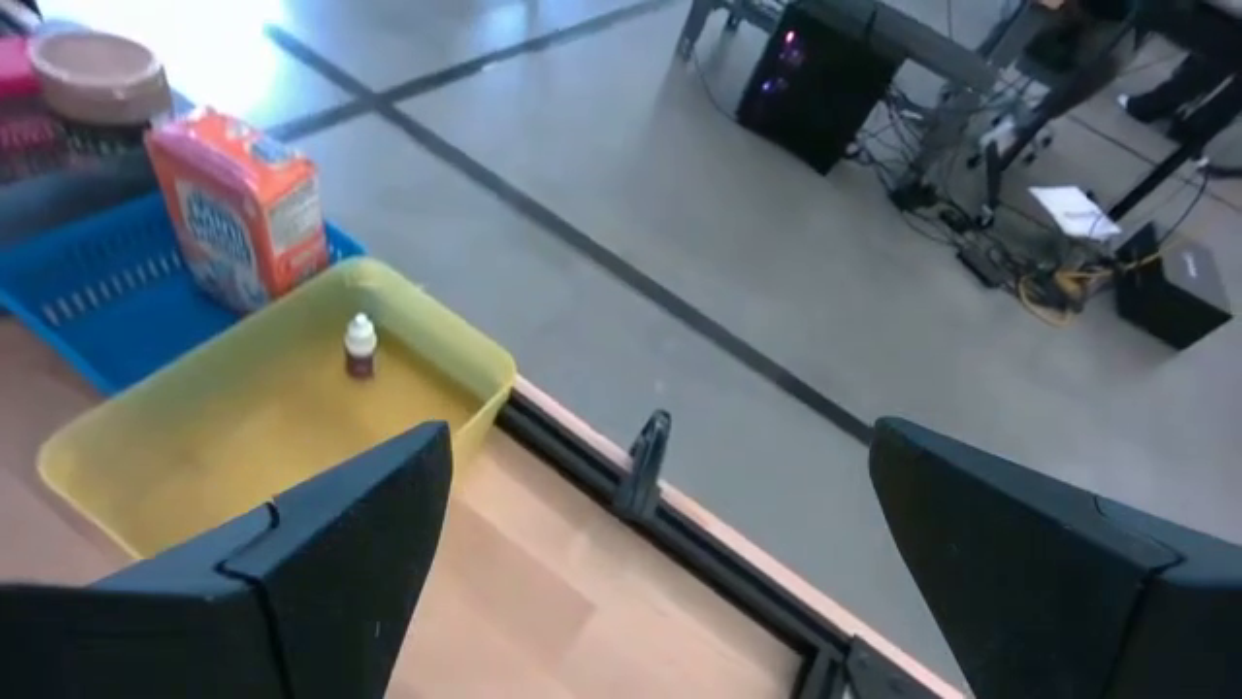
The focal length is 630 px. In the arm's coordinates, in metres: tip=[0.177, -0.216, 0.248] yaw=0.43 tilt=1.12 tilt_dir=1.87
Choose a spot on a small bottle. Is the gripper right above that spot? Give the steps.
Small bottle: at (359, 332)
Spot straight below the gripper: below the image
Error right in the image ~ -0.111 m
Error up in the image ~ 0.190 m
Image right, in the arm's axes = (cos(yaw), sin(yaw)) = (cos(0.43), sin(0.43)) = (0.909, 0.417)
Image up, in the arm's axes = (-sin(yaw), cos(yaw)) = (-0.417, 0.909)
Move = error right * image right + error up * image up = -0.111 * (0.909, 0.417) + 0.190 * (-0.417, 0.909) = (-0.180, 0.126) m
Target = tip + move = (0.177, -0.216) + (-0.180, 0.126) = (-0.003, -0.090) m
Length of the move = sqrt((-0.180)**2 + 0.126**2) = 0.220 m
Lined up (within 0.02 m)? 0.220 >= 0.02, so no
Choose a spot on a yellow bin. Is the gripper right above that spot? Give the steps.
Yellow bin: at (253, 414)
Spot straight below the gripper: below the image
Error right in the image ~ -0.160 m
Error up in the image ~ 0.149 m
Image right, in the arm's axes = (cos(yaw), sin(yaw)) = (cos(0.43), sin(0.43)) = (0.909, 0.417)
Image up, in the arm's axes = (-sin(yaw), cos(yaw)) = (-0.417, 0.909)
Move = error right * image right + error up * image up = -0.160 * (0.909, 0.417) + 0.149 * (-0.417, 0.909) = (-0.208, 0.069) m
Target = tip + move = (0.177, -0.216) + (-0.208, 0.069) = (-0.031, -0.147) m
Length of the move = sqrt((-0.208)**2 + 0.069**2) = 0.219 m
Lined up (within 0.02 m)? 0.219 >= 0.02, so no
